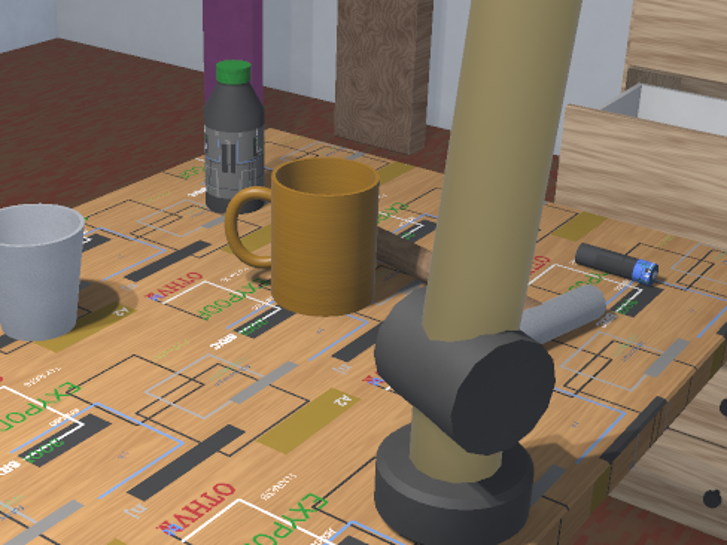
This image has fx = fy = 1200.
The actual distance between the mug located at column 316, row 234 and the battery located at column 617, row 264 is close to 26.0 centimeters.
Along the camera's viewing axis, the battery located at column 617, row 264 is 97.9 centimeters out.
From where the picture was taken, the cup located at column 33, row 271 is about 82.3 centimeters away.
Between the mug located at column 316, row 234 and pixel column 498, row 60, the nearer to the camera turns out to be pixel column 498, row 60.
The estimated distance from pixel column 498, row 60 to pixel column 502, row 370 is 15.9 centimeters.
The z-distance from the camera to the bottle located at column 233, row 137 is 104.5 centimeters.
